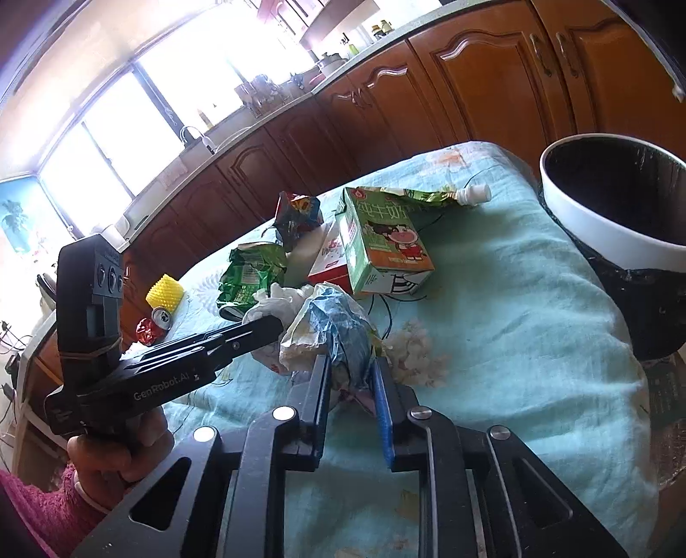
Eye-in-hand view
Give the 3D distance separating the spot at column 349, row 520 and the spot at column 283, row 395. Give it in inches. 4.2in
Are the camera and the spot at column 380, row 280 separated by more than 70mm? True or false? true
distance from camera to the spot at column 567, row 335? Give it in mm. 99mm
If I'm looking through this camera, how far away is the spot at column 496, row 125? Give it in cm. 59.0cm
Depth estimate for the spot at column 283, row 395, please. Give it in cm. 18.3cm
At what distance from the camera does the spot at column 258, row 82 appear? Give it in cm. 138.3cm
